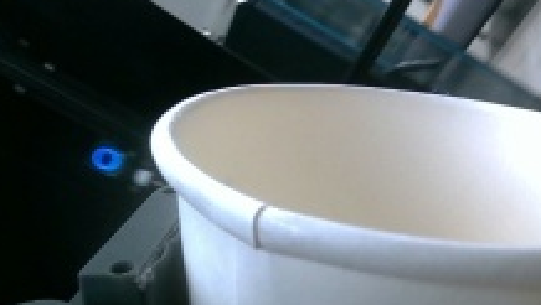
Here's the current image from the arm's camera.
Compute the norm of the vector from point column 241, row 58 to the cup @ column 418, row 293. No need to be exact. 1.4 m
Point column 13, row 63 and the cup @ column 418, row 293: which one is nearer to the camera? the cup @ column 418, row 293
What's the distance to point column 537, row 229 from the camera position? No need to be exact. 0.1 m
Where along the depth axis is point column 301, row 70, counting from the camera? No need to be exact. 1.5 m
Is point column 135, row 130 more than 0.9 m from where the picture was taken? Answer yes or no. yes
